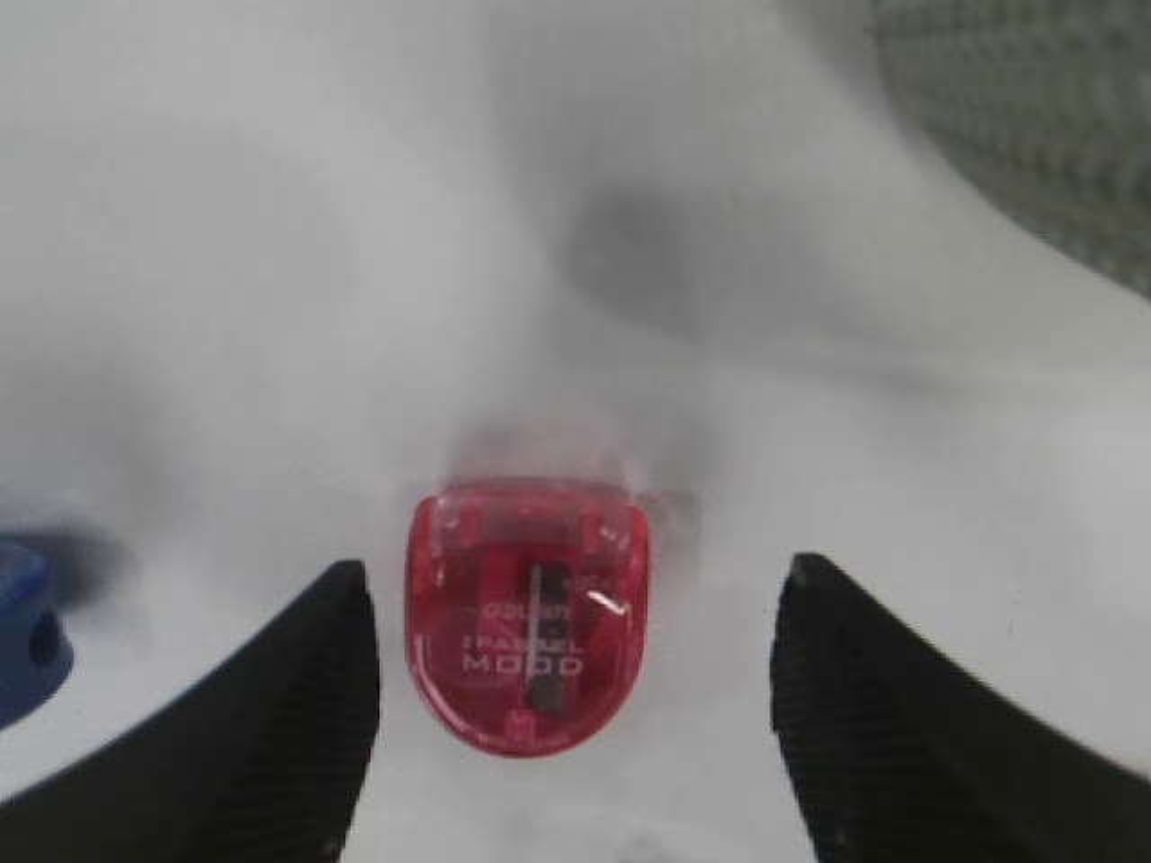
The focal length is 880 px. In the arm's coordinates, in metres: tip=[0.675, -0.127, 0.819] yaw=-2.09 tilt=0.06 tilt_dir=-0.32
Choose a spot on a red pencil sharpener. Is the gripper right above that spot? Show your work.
Red pencil sharpener: at (526, 567)
Going straight down, the gripper lands at: (570, 548)
Gap right in the picture ≈ -0.006 m
Gap up in the picture ≈ -0.001 m
Picture right, in the arm's axes = (cos(yaw), sin(yaw)) = (cos(-2.09), sin(-2.09)) = (-0.496, -0.868)
Picture up, in the arm's axes = (-sin(yaw), cos(yaw)) = (0.868, -0.496)
Move = gap right × picture right + gap up × picture up = -0.006 × (-0.496, -0.868) + (-0.001) × (0.868, -0.496) = (0.002, 0.006) m
Goal = tip + move = (0.675, -0.127) + (0.002, 0.006) = (0.677, -0.121) m
Length of the move = √(0.002² + 0.006²) = 0.006 m
Lined up (within 0.02 m)? 0.006 < 0.02, so yes
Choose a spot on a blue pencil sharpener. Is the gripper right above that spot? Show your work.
Blue pencil sharpener: at (33, 646)
Going straight down, the gripper lands at: (570, 548)
Gap right in the picture ≈ -0.078 m
Gap up in the picture ≈ -0.012 m
Picture right, in the arm's axes = (cos(yaw), sin(yaw)) = (cos(-2.09), sin(-2.09)) = (-0.496, -0.868)
Picture up, in the arm's axes = (-sin(yaw), cos(yaw)) = (0.868, -0.496)
Move = gap right × picture right + gap up × picture up = -0.078 × (-0.496, -0.868) + (-0.012) × (0.868, -0.496) = (0.028, 0.074) m
Goal = tip + move = (0.675, -0.127) + (0.028, 0.074) = (0.703, -0.053) m
Length of the move = √(0.028² + 0.074²) = 0.079 m
Lined up (within 0.02 m)? 0.079 ≥ 0.02, so no
